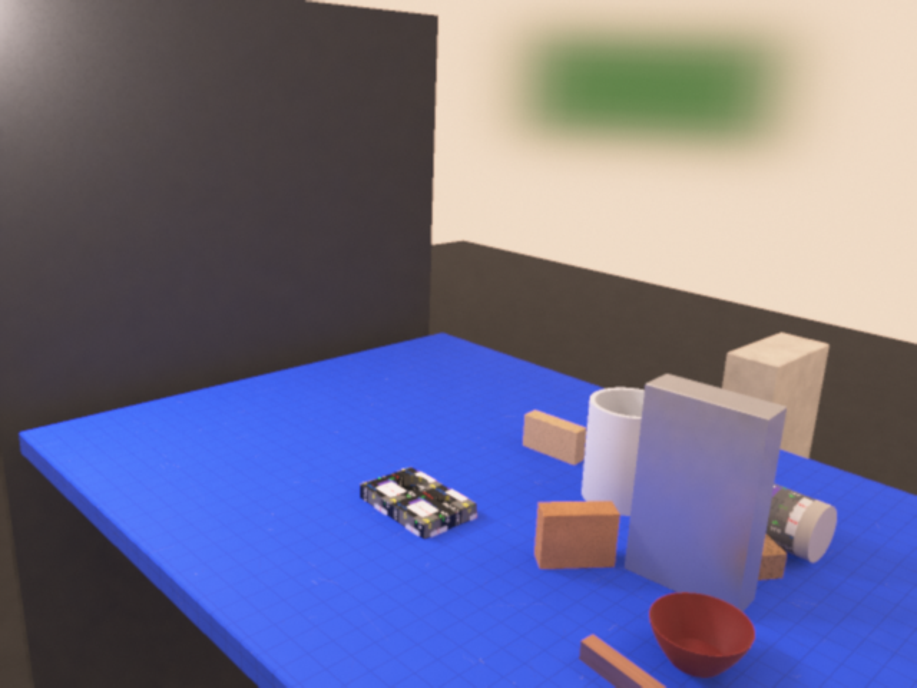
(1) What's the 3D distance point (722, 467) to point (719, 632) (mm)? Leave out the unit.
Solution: 135
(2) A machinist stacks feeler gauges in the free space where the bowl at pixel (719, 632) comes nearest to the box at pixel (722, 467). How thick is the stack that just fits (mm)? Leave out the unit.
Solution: 34
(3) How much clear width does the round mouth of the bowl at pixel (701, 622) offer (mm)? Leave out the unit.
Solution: 80
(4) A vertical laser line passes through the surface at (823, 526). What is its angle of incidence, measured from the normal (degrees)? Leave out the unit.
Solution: 89
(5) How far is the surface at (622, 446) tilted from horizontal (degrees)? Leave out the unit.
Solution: 90
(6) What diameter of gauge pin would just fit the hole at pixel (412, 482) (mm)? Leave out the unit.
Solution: 36
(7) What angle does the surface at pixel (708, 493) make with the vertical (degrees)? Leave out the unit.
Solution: 0
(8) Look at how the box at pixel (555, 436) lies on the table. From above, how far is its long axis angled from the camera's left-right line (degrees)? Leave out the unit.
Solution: 42
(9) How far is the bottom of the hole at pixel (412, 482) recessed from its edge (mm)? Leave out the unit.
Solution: 12
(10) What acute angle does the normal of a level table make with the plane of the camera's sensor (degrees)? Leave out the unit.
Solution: 18
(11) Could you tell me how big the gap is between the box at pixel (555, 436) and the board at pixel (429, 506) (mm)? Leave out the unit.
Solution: 172
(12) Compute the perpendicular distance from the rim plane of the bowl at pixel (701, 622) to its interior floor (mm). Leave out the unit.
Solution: 33
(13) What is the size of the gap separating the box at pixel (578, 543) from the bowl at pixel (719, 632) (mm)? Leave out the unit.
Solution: 97
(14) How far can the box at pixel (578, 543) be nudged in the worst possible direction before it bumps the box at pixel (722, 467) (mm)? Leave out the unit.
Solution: 9
